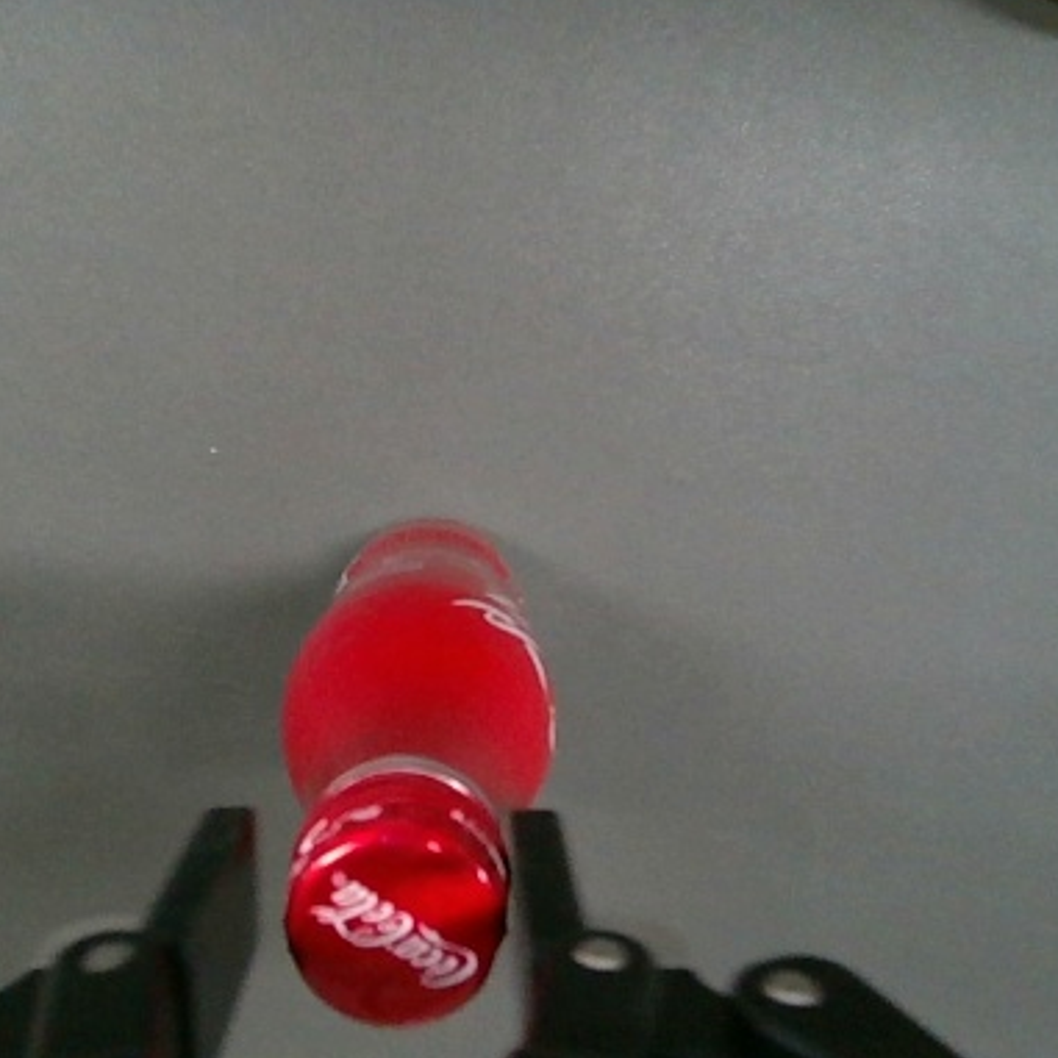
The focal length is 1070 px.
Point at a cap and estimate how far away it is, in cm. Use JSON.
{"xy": [401, 870], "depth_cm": 12.7}
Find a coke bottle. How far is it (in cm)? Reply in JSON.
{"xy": [417, 692], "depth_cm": 17.7}
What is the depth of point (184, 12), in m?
0.290
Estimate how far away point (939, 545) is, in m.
0.310
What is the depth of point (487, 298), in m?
0.300
